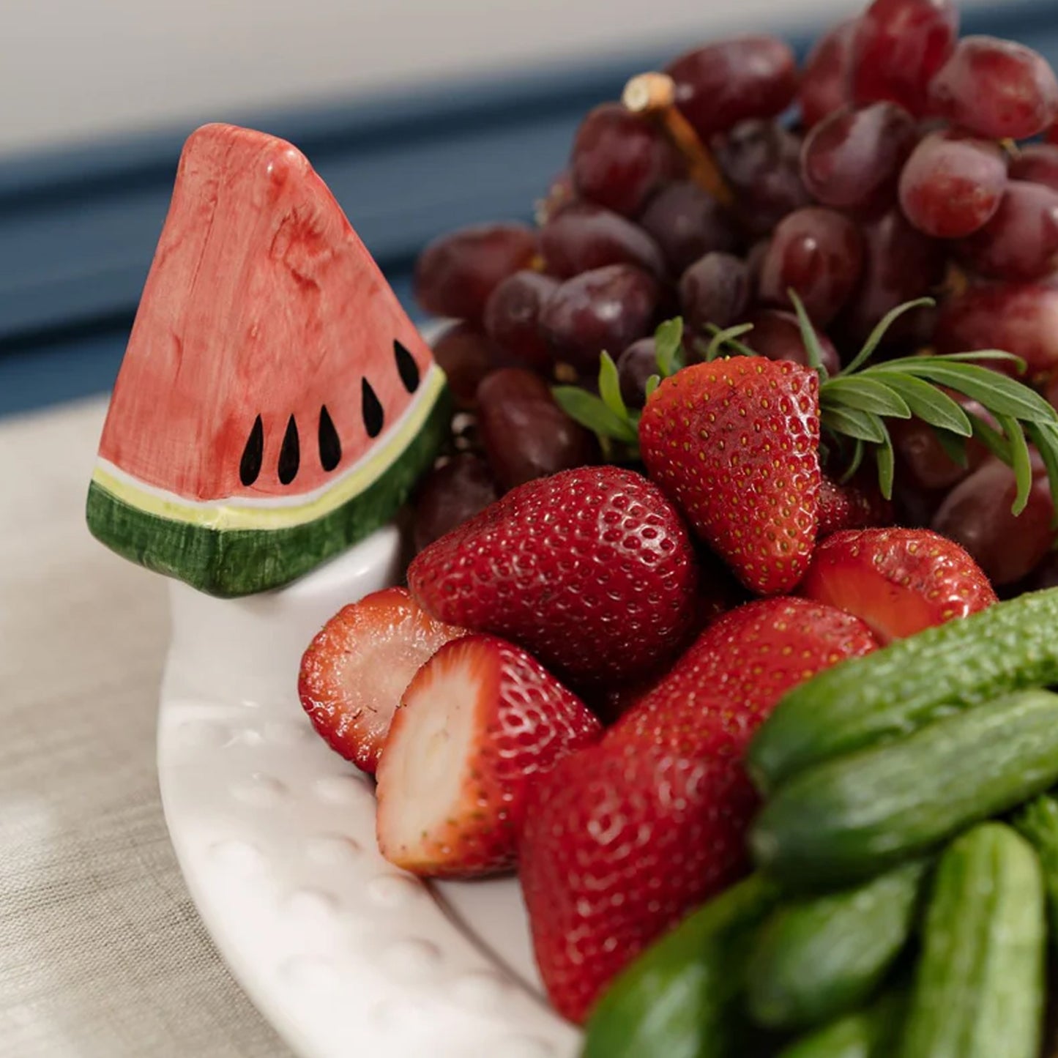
> Give an estimate of the distance between the mini cucumber at 831,949 and the single red grape at 893,275.
Around 5.3 inches.
> Give your best guess for how wide the mini cucumber at 831,949 is.
About 0.5 inches.
> How much length does the sliced strawberry half at 472,755 have?
About 1.3 inches, I think.
> From where this photo was taken, how far away is the ceramic watermelon slice?
Somewhere near 10.9 inches.
> Need depth of the mini cucumber at 831,949 from the camera.
About 8.4 inches from the camera.
